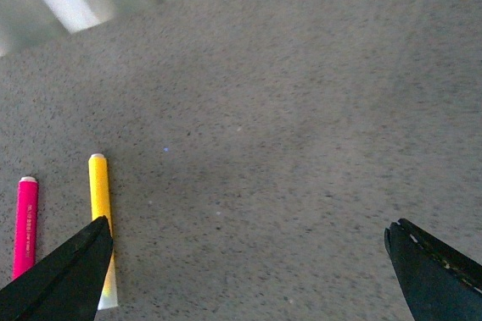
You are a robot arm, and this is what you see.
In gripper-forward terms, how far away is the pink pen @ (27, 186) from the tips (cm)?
18.7
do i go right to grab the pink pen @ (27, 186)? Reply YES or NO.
NO
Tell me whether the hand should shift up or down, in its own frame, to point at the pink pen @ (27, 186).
down
